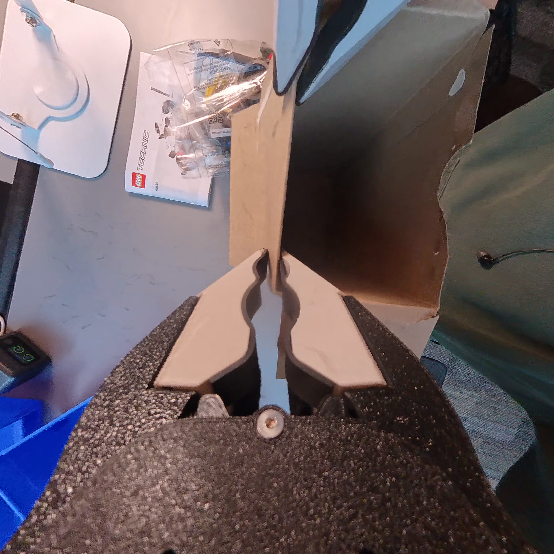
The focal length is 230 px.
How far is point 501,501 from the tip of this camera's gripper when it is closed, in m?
0.407

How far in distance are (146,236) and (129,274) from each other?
0.221 ft

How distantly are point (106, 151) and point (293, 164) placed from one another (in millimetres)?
288

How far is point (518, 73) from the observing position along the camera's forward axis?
3.377 ft

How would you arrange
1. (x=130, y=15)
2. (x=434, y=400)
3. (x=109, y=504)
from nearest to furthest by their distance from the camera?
(x=109, y=504)
(x=434, y=400)
(x=130, y=15)

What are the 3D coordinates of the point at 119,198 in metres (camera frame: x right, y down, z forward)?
(-0.247, -0.122, 0.363)

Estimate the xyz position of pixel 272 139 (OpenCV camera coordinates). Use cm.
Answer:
(-0.2, -8.0, 13.4)

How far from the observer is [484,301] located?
0.301 m

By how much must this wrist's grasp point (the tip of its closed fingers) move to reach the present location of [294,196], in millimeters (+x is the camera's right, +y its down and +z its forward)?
(24, -95, 166)

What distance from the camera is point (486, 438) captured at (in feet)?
4.087

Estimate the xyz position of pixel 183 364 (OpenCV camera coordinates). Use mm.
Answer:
(-28, 26, 69)

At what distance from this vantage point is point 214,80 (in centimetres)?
28.3

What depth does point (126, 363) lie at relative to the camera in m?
0.069

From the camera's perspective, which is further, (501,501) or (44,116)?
(44,116)

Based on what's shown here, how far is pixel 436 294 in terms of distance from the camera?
0.135 metres

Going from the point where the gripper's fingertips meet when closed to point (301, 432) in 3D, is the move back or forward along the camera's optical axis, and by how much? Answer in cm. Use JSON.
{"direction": "back", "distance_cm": 10.2}

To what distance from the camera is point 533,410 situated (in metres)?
0.277

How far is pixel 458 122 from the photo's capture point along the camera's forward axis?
12.9 centimetres

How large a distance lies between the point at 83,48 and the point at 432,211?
506 mm

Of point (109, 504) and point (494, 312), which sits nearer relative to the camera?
point (109, 504)

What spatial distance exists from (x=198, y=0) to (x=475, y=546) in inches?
21.69

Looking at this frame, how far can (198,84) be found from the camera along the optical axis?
28.5 cm

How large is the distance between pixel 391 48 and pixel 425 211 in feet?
0.306

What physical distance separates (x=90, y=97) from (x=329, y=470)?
508 millimetres

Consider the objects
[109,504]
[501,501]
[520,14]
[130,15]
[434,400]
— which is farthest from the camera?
[520,14]

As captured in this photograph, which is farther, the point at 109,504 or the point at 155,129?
the point at 155,129

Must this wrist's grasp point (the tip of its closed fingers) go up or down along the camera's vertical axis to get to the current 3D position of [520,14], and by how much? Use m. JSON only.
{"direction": "up", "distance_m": 1.106}
